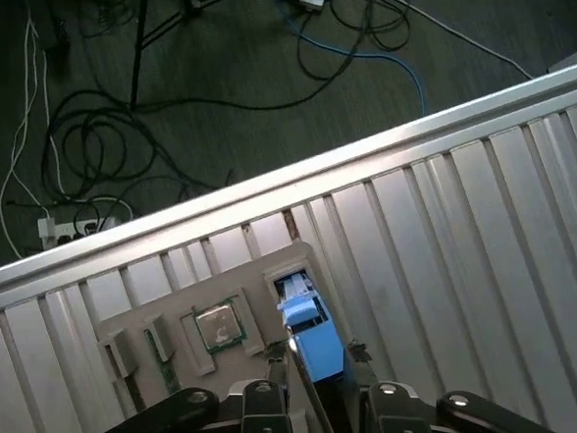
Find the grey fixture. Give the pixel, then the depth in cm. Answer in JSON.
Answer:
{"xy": [254, 303], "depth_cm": 34.5}

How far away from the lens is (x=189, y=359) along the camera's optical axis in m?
0.34

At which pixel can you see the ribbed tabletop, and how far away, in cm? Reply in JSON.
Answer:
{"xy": [440, 231], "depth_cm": 36.1}

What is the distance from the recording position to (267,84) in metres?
1.17

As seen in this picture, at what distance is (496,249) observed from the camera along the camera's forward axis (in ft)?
1.19

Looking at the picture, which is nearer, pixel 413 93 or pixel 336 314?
pixel 336 314

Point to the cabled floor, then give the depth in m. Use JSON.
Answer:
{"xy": [165, 93], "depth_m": 1.159}

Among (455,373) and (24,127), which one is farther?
(24,127)

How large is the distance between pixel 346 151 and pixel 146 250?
0.672 ft

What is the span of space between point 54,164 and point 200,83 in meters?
0.51

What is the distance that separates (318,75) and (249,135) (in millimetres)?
277

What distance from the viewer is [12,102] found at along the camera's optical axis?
115.9cm

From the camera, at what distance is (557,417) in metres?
0.36

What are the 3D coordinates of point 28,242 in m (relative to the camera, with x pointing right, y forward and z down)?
(-0.793, 1.161, 0.078)

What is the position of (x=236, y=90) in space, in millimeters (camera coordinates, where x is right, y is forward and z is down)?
(-155, 1165, -379)

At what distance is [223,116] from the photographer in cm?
116.2

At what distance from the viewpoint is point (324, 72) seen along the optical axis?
3.856 ft

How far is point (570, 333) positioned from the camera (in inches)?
14.26

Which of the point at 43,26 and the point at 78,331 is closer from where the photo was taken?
the point at 78,331

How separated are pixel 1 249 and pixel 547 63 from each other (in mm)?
1781

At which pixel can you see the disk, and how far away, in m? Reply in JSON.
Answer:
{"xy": [311, 333], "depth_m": 0.198}
